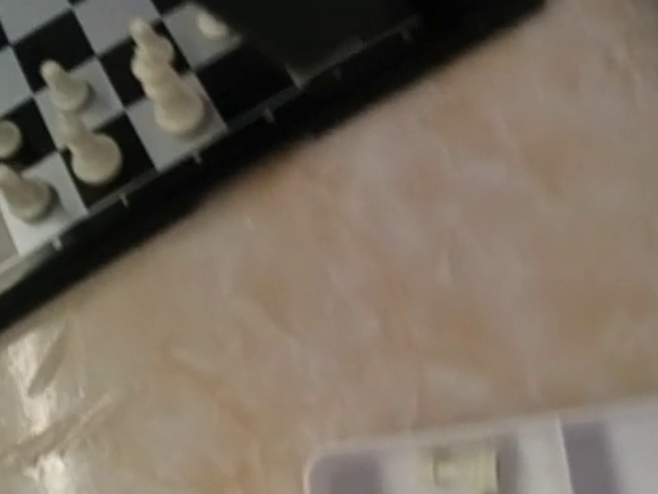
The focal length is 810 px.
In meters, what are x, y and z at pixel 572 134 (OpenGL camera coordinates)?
(0.096, 0.045, -0.311)

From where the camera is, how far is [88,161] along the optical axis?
12.14 inches

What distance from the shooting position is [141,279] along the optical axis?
31.5 cm

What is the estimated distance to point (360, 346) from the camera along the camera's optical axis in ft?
0.967

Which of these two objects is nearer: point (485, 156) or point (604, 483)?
point (604, 483)

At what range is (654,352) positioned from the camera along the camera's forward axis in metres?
0.279

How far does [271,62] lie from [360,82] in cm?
3.7

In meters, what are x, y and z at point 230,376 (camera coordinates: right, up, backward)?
(-0.037, -0.048, -0.298)

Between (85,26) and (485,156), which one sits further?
(85,26)

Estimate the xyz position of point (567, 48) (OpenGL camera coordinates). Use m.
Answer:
(0.099, 0.083, -0.323)

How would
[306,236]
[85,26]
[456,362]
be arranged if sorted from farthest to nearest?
[85,26]
[306,236]
[456,362]

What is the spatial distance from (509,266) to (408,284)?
38mm

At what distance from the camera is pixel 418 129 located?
320 millimetres

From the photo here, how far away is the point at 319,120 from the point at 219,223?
0.056m

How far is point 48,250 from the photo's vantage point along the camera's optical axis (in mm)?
306

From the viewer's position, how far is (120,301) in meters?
0.313

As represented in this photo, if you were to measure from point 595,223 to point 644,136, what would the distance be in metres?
0.044

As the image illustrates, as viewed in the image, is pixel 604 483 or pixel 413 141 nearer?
pixel 604 483

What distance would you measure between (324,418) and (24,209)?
140 millimetres

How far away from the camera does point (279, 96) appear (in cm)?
31.4

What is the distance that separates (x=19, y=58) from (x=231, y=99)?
0.334 ft

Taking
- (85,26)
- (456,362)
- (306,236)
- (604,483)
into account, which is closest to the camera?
(604,483)

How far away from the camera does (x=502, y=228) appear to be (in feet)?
0.991
